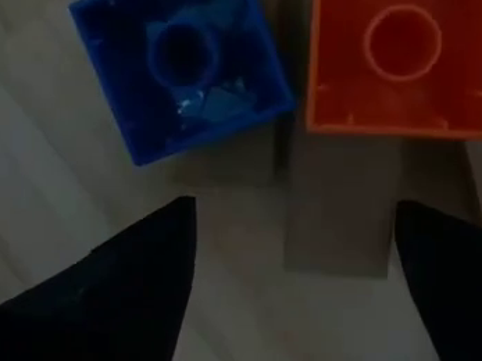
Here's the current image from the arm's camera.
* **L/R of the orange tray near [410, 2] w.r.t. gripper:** right
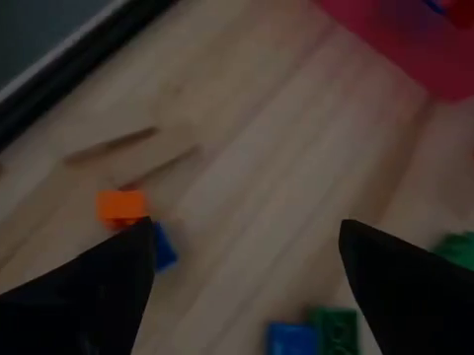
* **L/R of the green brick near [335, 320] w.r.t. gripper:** right
